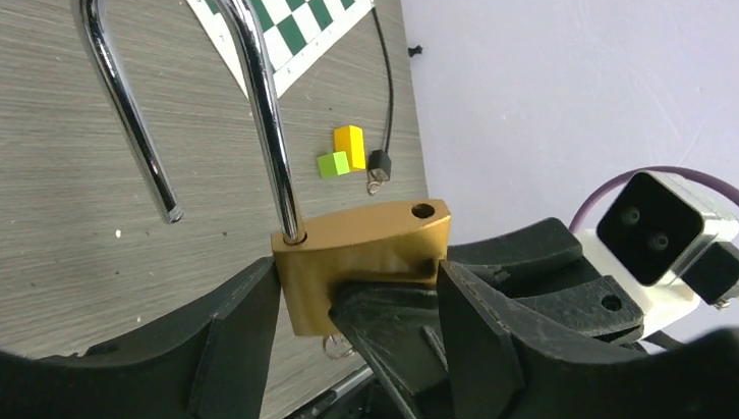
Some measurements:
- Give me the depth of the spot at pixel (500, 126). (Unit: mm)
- 717 mm
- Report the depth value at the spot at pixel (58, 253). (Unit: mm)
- 271 mm
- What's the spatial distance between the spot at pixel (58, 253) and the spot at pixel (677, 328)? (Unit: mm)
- 735 mm
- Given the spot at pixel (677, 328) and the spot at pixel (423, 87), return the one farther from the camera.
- The spot at pixel (423, 87)
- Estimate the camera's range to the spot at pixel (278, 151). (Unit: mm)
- 114 mm
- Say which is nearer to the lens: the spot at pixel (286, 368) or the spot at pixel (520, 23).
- The spot at pixel (286, 368)
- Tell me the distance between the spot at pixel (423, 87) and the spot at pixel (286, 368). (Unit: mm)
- 541 mm
